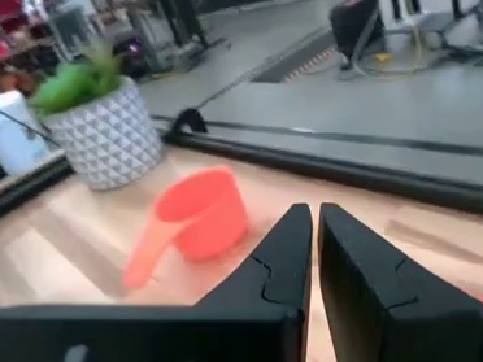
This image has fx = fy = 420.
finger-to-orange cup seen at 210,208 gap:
278 mm.
